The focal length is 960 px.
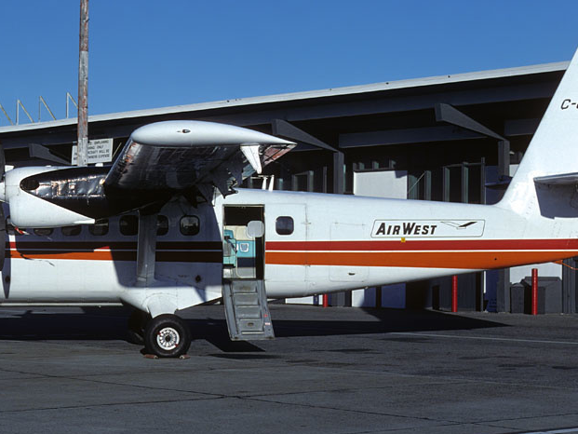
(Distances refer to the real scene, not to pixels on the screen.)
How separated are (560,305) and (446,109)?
315 inches

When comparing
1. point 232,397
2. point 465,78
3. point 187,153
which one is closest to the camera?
point 232,397

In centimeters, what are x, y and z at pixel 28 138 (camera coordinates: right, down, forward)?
(-1203, -363, 4390)

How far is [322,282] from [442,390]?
19.7ft

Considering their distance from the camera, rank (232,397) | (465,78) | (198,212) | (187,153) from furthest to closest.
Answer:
1. (465,78)
2. (198,212)
3. (187,153)
4. (232,397)

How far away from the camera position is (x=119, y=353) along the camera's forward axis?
1774cm

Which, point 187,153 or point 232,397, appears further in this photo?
point 187,153

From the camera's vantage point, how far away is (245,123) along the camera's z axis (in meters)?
37.8

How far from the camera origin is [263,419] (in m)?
10.3

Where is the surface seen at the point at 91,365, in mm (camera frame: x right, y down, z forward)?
(-3206, 2415, 15559)

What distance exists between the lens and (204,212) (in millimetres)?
17906

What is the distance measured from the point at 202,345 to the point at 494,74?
15798mm

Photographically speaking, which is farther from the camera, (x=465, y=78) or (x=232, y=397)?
(x=465, y=78)

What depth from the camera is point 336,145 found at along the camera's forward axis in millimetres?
38403

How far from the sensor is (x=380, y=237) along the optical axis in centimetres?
1867

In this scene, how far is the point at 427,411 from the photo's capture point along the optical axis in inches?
433

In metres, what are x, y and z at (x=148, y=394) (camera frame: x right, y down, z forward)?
(-1.78, 2.25, 12.17)

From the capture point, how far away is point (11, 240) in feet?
57.6

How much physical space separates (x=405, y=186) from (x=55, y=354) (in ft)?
71.4

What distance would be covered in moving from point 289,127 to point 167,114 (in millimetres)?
5379

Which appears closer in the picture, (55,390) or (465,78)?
(55,390)

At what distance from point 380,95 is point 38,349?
18.9 m

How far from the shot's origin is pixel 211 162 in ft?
50.3
